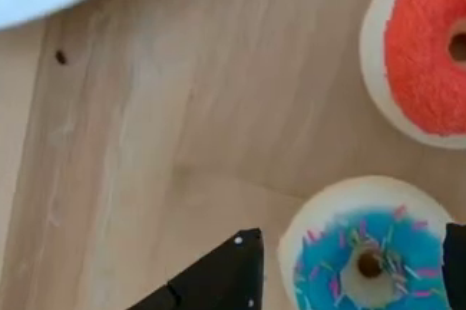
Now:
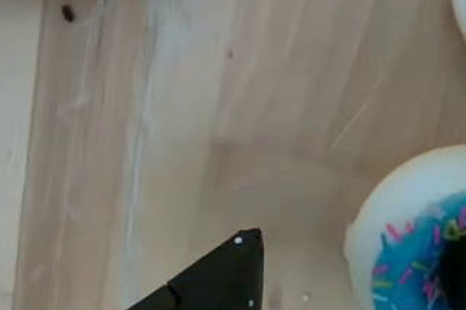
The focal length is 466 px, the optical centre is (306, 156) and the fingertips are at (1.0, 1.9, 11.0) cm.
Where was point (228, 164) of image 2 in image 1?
[187, 184]
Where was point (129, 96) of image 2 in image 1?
[108, 126]
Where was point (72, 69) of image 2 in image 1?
[62, 102]
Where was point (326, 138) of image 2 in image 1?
[265, 166]
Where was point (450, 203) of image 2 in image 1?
[352, 219]
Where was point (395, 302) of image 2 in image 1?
[307, 294]
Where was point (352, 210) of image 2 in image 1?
[284, 223]
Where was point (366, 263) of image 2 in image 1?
[291, 263]
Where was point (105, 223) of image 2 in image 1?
[82, 229]
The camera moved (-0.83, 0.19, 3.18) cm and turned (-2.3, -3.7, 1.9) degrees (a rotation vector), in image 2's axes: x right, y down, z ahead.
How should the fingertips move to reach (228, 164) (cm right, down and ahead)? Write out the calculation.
Match in image 1: (187, 184)
Lens distortion: small, but the point shifts too little to triangulate reliably
Depth ≈ 11.8 cm
Right of the camera = (x - centre x) · depth / focal length = (228 - 306) · 11.8 / 466 = -2.0 cm
Down from the camera = (y - centre y) · depth / focal length = (164 - 156) · 11.8 / 466 = 0.2 cm
From the fingertips = (right, down, depth) - fingertips = (-2.0, 0.2, 11.8) - (1.0, 1.9, 11.0) = (-3.0, -1.7, 0.8) cm
Would the fingertips close on that exact spot? maybe
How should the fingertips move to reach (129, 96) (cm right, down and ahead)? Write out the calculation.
Match in image 1: (108, 126)
Lens distortion: small
Corrected for the turn = (108, 126) rotated by (2.3, 3.7, -1.9) degrees = (141, 114)
Disparity in y = 114 - 96 = 18 px
Pixels from centre = 114 - 156 = -42 px
Depth = (focal length · move down - pixels from centre · move ahead) / disparity = (466 · 0.19 - (-42) · 3.18) / 18 = (88.54 - (-133.56)) / 18 = 222.1 / 18 = 12.3 cm
Right of the camera = (x - centre x) · depth / focal length = (129 - 306) · 12.3 / 466 = -4.7 cm
Down from the camera = (y - centre y) · depth / focal length = (96 - 156) · 12.3 / 466 = -1.6 cm
From the fingertips = (right, down, depth) - fingertips = (-4.7, -1.6, 12.3) - (1.0, 1.9, 11.0) = (-5.7, -3.5, 1.3) cm
Would the fingertips close on that exact spot? no
